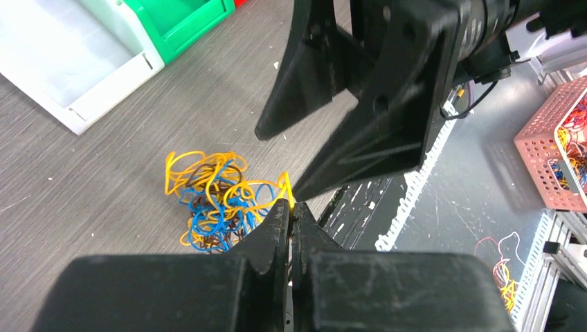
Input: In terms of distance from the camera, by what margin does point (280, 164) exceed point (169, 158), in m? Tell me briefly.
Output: Close to 0.063 m.
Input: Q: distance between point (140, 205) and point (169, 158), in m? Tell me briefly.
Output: Somewhere around 0.065 m.
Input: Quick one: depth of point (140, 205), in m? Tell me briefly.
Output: Close to 0.347 m.
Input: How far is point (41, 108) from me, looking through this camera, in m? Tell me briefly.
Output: Close to 0.316 m.
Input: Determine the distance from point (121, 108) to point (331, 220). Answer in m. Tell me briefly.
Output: About 0.316 m apart.
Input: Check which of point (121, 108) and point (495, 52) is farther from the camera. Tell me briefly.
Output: Point (495, 52) is further.
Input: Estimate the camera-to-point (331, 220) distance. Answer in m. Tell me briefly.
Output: Approximately 0.452 m.
